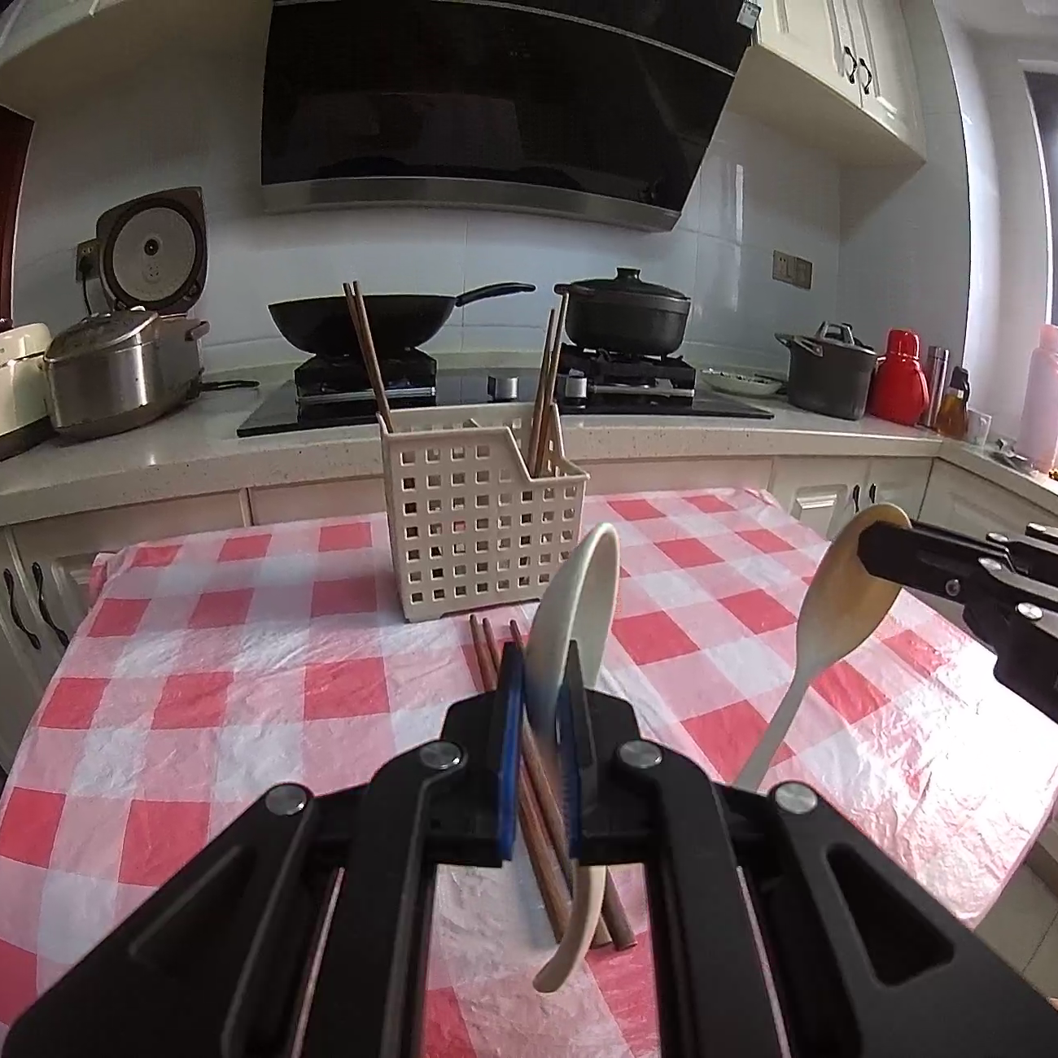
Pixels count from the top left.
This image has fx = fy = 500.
How must the grey pot seen at column 828, row 369 translate in the camera frame (left/right, up/down, forward/back) to arrive where the lidded pot seen at column 627, row 318 is? Measure in inches. Roughly is fine. -> 17 left; 1 up; 4 back
Destination is the lidded pot seen at column 627, row 318. Moving the cream perforated utensil basket seen at column 481, row 531 there: closer to the camera or farther from the camera? -> farther
The cream perforated utensil basket seen at column 481, row 531: which way does the grey pot seen at column 828, row 369 have to move to get there, right or left? -> left
Keeping the grey pot seen at column 828, row 369 where it is, which way must the black wok be moved to reach it, right or left? -> right
Compared with the cream perforated utensil basket seen at column 481, row 531, is the black wok farther from the camera or closer to it? -> farther
So the gripper opens to 9 inches. Is the cream perforated utensil basket seen at column 481, row 531 too wide for it? Answer yes or no. -> no
